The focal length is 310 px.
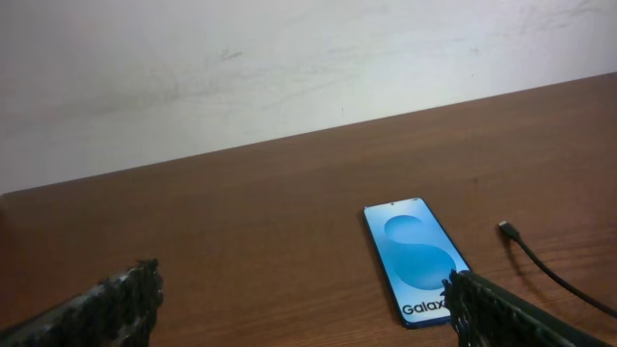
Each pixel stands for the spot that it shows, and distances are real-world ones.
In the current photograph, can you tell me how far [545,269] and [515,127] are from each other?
12.52 inches

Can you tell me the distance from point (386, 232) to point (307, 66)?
1.170 ft

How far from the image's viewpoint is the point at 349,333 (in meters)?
0.257

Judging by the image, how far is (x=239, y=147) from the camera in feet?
2.058

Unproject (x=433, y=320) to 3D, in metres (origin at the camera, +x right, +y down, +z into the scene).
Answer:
(0.100, 0.119, 0.251)

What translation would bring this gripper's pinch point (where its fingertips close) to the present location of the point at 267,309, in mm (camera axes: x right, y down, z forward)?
(-38, 93, 195)

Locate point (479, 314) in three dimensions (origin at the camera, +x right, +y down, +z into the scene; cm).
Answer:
(4.6, 3.8, 8.4)

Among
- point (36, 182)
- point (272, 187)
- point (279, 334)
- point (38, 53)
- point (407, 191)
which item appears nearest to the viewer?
point (279, 334)

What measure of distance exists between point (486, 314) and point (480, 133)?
0.505m

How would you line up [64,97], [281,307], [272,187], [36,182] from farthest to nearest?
[36,182] → [64,97] → [272,187] → [281,307]

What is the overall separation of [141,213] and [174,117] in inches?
7.93

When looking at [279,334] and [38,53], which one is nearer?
[279,334]

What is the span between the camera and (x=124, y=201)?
0.514m

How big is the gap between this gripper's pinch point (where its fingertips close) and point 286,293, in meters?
0.225

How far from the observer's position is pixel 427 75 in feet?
1.975

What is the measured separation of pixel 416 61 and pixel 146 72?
490mm

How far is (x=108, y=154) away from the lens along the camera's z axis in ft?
1.994

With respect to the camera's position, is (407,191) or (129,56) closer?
(407,191)

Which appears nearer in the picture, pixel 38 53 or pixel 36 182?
pixel 38 53

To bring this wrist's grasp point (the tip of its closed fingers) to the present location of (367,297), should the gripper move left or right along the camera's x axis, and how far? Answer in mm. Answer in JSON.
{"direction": "right", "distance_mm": 54}

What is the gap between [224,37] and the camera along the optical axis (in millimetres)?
529

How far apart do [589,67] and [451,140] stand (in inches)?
15.52

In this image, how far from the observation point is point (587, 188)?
35.9cm

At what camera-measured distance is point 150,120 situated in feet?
1.920

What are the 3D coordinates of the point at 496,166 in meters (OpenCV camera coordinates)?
(0.256, -0.010, 0.427)

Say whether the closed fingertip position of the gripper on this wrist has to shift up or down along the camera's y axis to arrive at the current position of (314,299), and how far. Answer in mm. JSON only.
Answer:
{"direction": "down", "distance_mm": 84}

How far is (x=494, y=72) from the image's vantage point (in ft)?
2.015
